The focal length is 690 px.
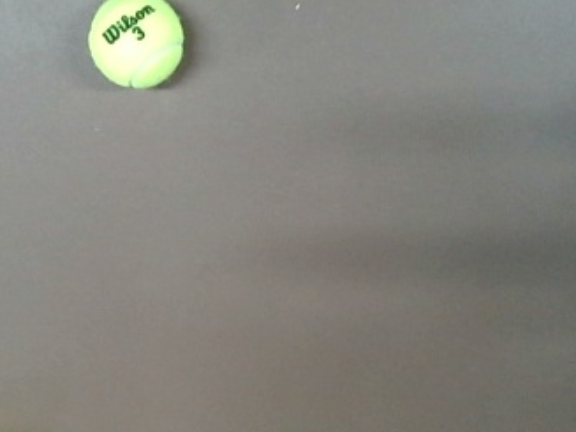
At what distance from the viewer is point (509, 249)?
0.591 metres

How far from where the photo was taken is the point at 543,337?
24.06 inches

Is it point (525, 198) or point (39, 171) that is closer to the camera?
point (39, 171)

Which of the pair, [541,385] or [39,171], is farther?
[541,385]

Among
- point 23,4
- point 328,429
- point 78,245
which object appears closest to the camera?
point 23,4

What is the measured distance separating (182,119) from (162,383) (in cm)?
23.4

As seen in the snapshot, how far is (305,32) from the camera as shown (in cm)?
54.0

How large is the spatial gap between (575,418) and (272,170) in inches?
13.82

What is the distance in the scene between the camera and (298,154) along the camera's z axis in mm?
561

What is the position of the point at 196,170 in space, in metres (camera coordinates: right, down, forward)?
(-0.076, -0.037, 0.557)

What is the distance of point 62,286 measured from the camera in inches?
22.43

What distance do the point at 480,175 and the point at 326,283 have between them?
0.493 ft

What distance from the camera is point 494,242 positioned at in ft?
1.933

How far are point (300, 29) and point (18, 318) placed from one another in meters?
0.340

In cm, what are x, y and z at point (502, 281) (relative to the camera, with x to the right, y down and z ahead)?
(17.8, 5.6, 59.7)

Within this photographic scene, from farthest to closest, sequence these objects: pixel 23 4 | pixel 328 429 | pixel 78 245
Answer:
pixel 328 429, pixel 78 245, pixel 23 4

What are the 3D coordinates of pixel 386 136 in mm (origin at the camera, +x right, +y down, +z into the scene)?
(76, -62, 563)

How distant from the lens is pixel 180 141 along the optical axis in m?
0.551

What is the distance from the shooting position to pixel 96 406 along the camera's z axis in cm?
59.7

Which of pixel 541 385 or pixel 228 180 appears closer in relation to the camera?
pixel 228 180

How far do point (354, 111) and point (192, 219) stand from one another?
156 mm

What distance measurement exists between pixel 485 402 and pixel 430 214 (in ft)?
0.595

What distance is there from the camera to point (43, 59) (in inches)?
20.78
